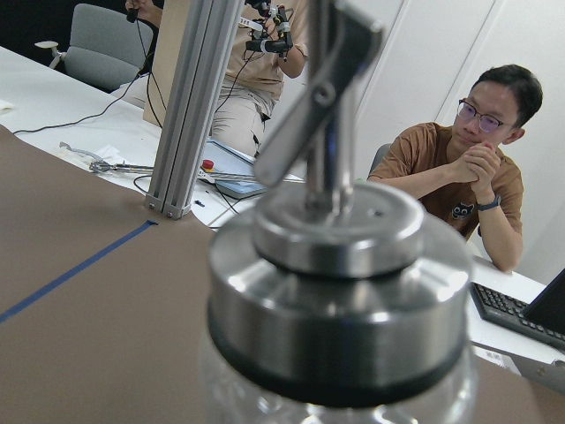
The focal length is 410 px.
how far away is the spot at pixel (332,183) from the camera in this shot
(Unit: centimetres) approx. 17.6 cm
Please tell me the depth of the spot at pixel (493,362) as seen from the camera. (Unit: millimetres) approx. 605 mm
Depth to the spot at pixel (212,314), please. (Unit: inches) approx. 7.4 in
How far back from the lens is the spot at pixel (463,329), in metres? approx. 0.209 m
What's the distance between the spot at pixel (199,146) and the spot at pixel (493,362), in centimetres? approx. 54.0 cm
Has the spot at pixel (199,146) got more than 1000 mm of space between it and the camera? no
